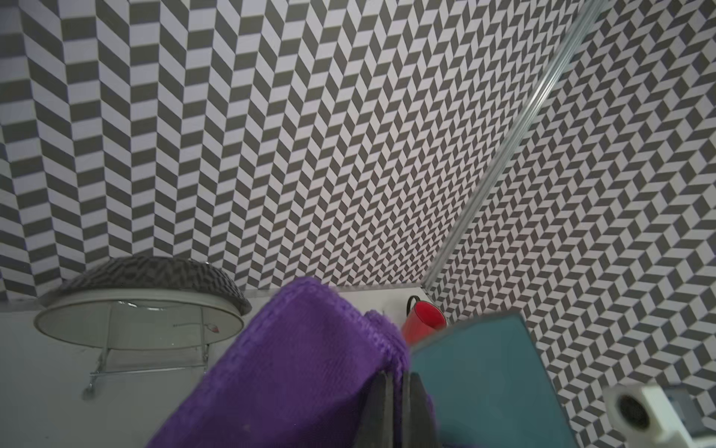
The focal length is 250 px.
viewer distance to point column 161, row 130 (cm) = 33.1
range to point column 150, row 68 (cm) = 29.5
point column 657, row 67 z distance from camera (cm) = 48.7
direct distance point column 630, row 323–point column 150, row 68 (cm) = 89.2
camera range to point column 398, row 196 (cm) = 61.6
